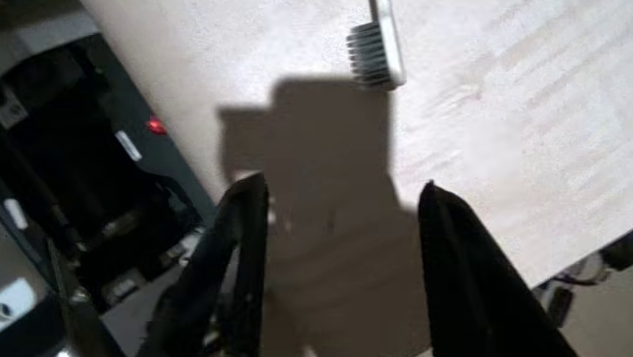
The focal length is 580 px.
[request] How far is point (412, 277) from where the picture was taken?
[reply] about 23.5 centimeters
[request] depth from camera for point (360, 255)
[reply] about 23.5 centimeters
[request] Depth of point (361, 258) from the viewer?
[reply] about 23.5 centimeters
